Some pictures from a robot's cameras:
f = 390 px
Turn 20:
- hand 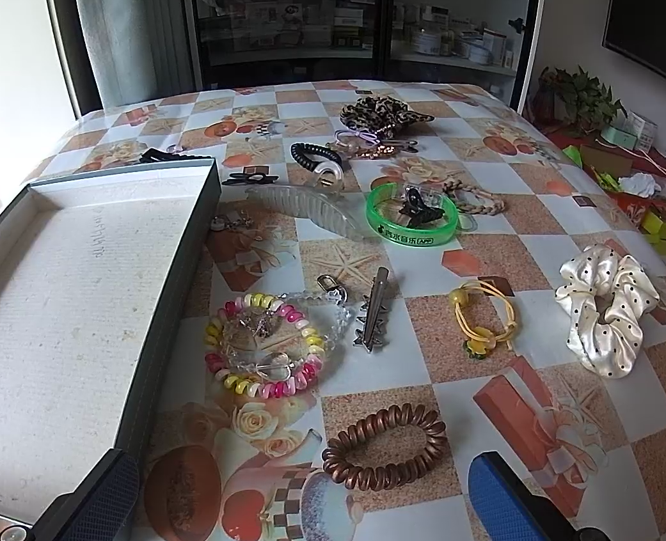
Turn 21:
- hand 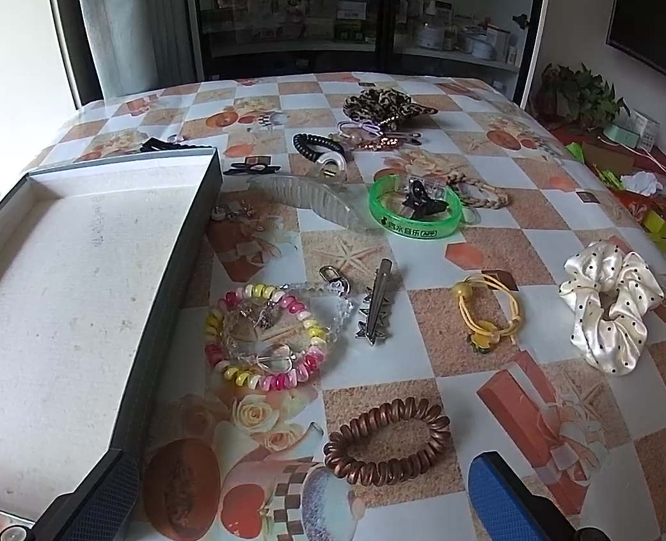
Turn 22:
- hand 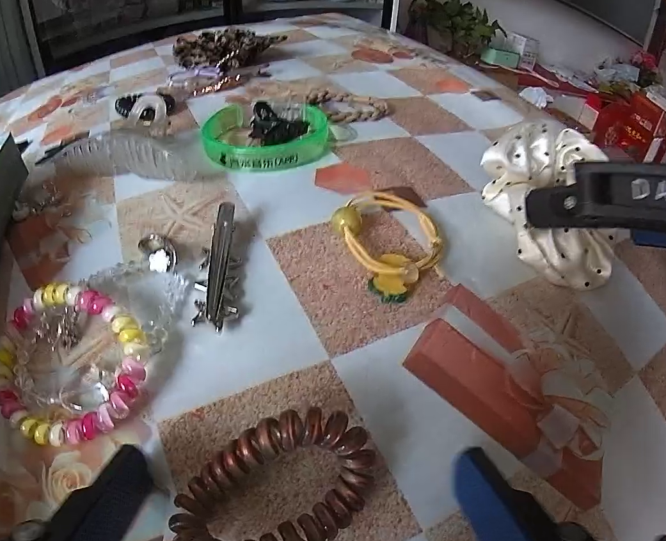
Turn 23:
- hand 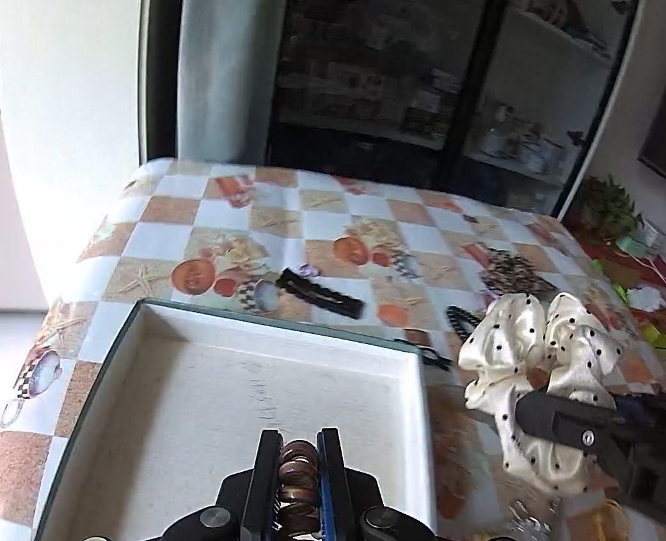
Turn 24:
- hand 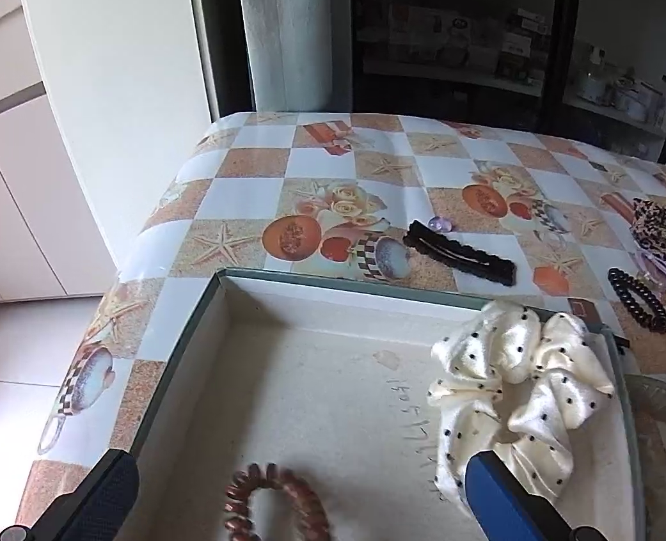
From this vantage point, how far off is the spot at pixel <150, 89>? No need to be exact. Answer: 19 inches.
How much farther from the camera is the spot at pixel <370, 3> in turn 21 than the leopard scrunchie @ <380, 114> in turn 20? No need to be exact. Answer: 18 inches.
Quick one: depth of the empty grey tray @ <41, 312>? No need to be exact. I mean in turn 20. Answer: 9 inches.
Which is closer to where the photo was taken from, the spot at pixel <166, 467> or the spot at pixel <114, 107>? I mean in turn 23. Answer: The spot at pixel <166, 467>.
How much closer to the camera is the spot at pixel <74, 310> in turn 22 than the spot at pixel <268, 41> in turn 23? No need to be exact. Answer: 16 inches.
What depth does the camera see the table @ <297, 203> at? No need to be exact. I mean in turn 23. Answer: 20 inches.
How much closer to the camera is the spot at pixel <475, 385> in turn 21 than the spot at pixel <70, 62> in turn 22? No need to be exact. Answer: 19 inches.
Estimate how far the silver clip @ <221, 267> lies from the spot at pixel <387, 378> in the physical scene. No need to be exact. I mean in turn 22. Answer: 3 inches.
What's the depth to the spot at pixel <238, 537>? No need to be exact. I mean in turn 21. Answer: 6 inches.
